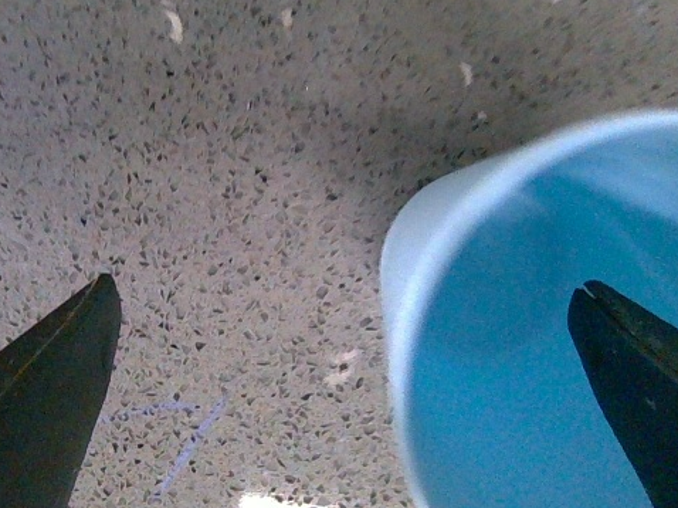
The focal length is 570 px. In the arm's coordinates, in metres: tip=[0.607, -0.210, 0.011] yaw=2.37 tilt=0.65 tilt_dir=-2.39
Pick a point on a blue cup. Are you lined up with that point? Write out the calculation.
Blue cup: at (661, 188)
Spot straight below the gripper: (308, 278)
Gap right in the picture ≈ 0.064 m
Gap up in the picture ≈ 0.022 m
Picture right, in the arm's axes = (cos(yaw), sin(yaw)) = (cos(2.37), sin(2.37)) = (-0.717, 0.697)
Picture up, in the arm's axes = (-sin(yaw), cos(yaw)) = (-0.697, -0.717)
Move = gap right * picture right + gap up * picture up = 0.064 * (-0.717, 0.697) + 0.022 * (-0.697, -0.717) = (-0.061, 0.029) m
Goal = tip + move = (0.607, -0.210) + (-0.061, 0.029) = (0.546, -0.181) m
Distance to move = sqrt((-0.061)^2 + 0.029^2) = 0.068 m
Lined up (within 0.02 m)? 0.068 >= 0.02, so no
